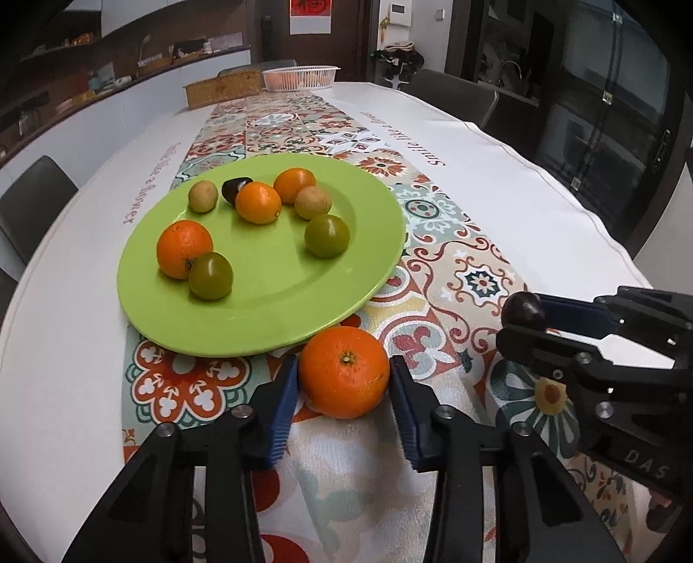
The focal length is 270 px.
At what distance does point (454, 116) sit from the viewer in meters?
0.52

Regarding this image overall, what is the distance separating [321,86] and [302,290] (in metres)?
0.85

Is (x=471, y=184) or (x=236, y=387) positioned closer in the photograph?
(x=236, y=387)

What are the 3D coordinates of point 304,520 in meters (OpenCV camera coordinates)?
(-0.017, 0.099, 0.084)

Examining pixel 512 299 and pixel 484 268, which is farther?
pixel 484 268

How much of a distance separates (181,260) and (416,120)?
0.50 m

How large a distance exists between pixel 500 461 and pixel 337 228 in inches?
5.74

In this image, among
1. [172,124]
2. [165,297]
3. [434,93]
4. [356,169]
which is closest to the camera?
[165,297]

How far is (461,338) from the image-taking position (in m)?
0.14

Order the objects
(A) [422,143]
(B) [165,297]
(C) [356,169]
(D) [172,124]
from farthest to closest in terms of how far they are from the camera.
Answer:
(D) [172,124], (A) [422,143], (C) [356,169], (B) [165,297]

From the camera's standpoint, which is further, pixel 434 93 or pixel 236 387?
pixel 434 93

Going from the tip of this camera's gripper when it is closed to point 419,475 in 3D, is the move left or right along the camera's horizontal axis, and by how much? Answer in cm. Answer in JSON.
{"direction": "right", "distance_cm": 3.5}

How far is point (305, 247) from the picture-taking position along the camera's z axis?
0.584 ft

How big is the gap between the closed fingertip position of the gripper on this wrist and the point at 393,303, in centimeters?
5.0

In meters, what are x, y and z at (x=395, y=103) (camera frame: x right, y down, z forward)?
(0.132, -0.487, 0.544)

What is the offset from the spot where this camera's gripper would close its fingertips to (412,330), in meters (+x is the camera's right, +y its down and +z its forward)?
(0.039, -0.014, 0.016)

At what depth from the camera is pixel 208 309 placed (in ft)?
0.45

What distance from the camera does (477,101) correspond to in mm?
456

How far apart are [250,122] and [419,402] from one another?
53.2 cm

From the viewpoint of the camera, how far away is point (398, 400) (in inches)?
3.63

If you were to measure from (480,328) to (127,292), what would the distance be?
226mm

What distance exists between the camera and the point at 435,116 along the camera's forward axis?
486 millimetres

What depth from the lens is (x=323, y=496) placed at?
0.09 meters

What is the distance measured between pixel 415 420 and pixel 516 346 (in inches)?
2.58

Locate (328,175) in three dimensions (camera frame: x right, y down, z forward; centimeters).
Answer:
(-1.3, -10.7, 22.3)

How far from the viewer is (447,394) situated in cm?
12.3

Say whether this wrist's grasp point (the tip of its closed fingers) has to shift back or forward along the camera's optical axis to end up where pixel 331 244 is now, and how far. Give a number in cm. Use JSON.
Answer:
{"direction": "forward", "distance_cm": 2.9}
